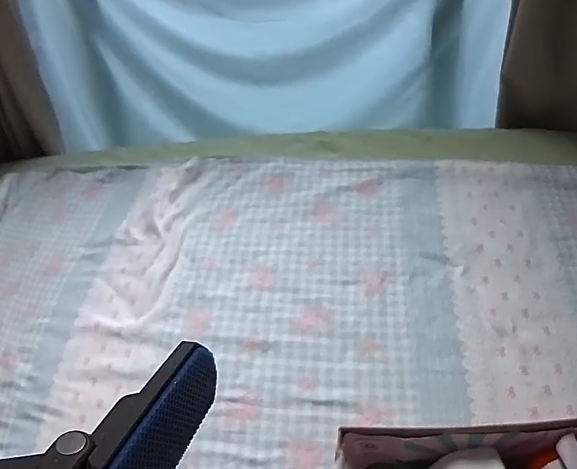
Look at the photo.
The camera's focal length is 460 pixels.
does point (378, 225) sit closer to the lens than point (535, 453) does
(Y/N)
N
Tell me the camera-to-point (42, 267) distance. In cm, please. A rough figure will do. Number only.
81
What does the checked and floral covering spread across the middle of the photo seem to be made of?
It seems to be made of fabric.
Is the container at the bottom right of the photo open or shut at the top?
It is open at the top.
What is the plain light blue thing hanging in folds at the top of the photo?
A curtain or hanging cloth
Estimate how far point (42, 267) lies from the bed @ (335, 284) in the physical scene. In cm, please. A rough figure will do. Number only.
58
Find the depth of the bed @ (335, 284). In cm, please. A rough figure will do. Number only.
67
